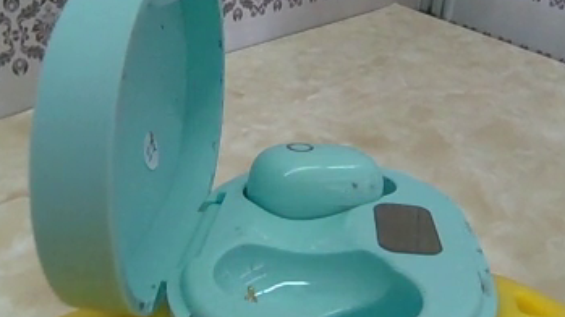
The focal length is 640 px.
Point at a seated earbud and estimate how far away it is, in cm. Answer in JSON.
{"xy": [297, 180], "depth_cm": 9.3}
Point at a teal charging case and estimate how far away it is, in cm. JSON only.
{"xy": [322, 282], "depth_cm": 8.1}
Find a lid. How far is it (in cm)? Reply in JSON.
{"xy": [102, 248], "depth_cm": 6.0}
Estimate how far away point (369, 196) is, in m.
0.097
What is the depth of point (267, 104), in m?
0.603
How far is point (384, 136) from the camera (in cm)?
56.7
